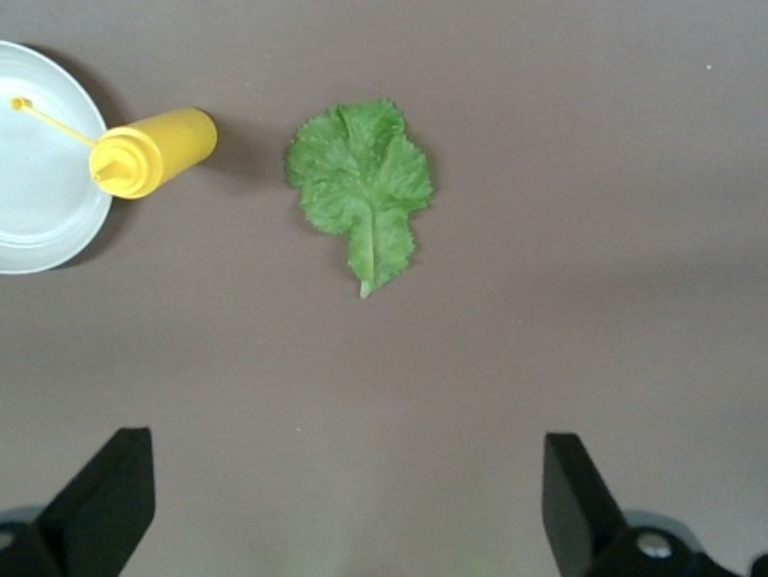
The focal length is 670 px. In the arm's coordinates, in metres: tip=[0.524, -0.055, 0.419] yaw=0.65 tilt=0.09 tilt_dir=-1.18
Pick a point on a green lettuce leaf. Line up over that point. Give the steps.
Green lettuce leaf: pixel (360, 183)
Spot straight below the gripper: (391, 181)
Offset right in the image ≈ -0.026 m
Offset up in the image ≈ -0.003 m
Image right, in the arm's axes = (cos(yaw), sin(yaw)) = (cos(0.65), sin(0.65)) = (0.796, 0.605)
Image up, in the arm's axes = (-sin(yaw), cos(yaw)) = (-0.605, 0.796)
Move = offset right * image right + offset up * image up = -0.026 * (0.796, 0.605) + (-0.003) * (-0.605, 0.796) = (-0.019, -0.018) m
New position = tip + move = (0.524, -0.055) + (-0.019, -0.018) = (0.505, -0.073) m
Length of the move = sqrt((-0.019)^2 + (-0.018)^2) = 0.026 m
Lined up to begin with (within 0.02 m)? 0.026 >= 0.02, so no
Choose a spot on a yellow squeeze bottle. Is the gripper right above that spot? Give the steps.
Yellow squeeze bottle: pixel (152, 154)
Spot straight below the gripper: (391, 181)
Offset right in the image ≈ -0.150 m
Offset up in the image ≈ 0.040 m
Image right, in the arm's axes = (cos(yaw), sin(yaw)) = (cos(0.65), sin(0.65)) = (0.796, 0.605)
Image up, in the arm's axes = (-sin(yaw), cos(yaw)) = (-0.605, 0.796)
Move = offset right * image right + offset up * image up = -0.150 * (0.796, 0.605) + 0.040 * (-0.605, 0.796) = (-0.144, -0.059) m
New position = tip + move = (0.524, -0.055) + (-0.144, -0.059) = (0.380, -0.114) m
Length of the move = sqrt((-0.144)^2 + (-0.059)^2) = 0.156 m
Lined up (within 0.02 m)? 0.156 >= 0.02, so no
